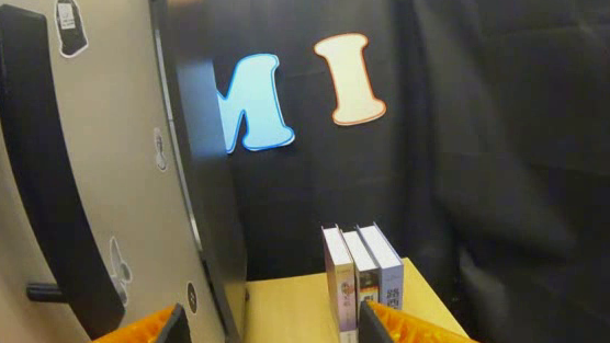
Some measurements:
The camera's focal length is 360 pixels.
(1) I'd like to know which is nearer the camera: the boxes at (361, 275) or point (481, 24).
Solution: boxes at (361, 275)
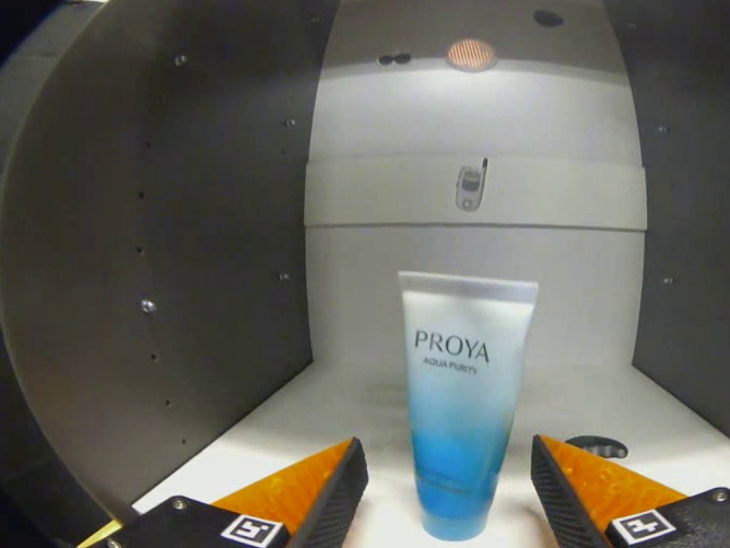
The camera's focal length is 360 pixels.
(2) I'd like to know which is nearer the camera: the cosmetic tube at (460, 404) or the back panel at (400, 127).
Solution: cosmetic tube
